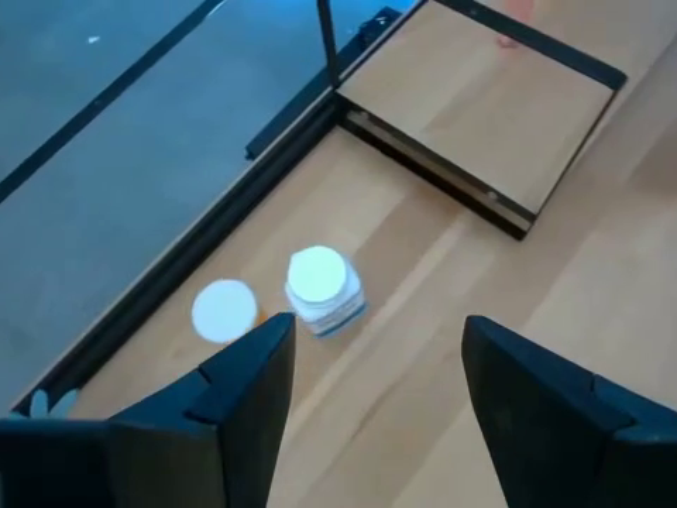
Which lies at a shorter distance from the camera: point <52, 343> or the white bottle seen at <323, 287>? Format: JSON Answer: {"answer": "white bottle seen at <323, 287>"}
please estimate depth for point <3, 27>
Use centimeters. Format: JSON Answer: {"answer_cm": 183.6}
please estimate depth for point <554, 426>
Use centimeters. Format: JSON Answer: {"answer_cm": 6.7}
